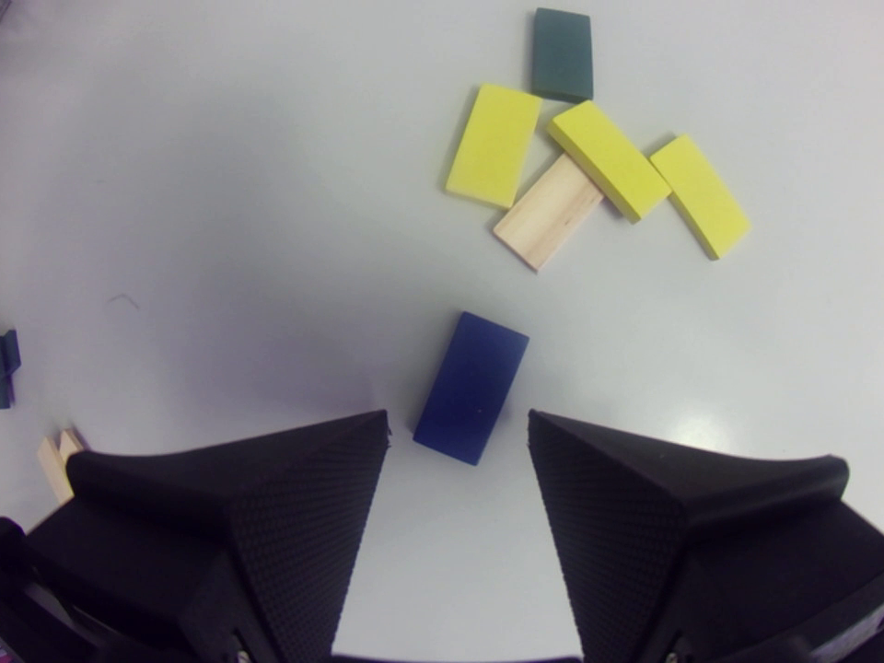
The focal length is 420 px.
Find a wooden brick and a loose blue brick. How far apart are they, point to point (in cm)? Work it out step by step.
Wooden brick: at (547, 214), depth ~ 12.4 cm
Loose blue brick: at (471, 387), depth ~ 12.2 cm
Difference in the image plane ~ 5.7 cm
Depth difference = 12.4 - 12.2 = 0.2 cm
Distance = sqrt(difference in the image plane**2 + depth difference**2) = sqrt(5.7**2 + 0.2**2) = 5.7 cm
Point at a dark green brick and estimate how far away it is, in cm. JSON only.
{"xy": [563, 55], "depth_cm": 12.6}
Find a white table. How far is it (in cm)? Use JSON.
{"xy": [213, 231], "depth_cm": 13.0}
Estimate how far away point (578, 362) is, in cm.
12.6
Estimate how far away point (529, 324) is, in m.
0.127
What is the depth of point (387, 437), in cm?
12.3
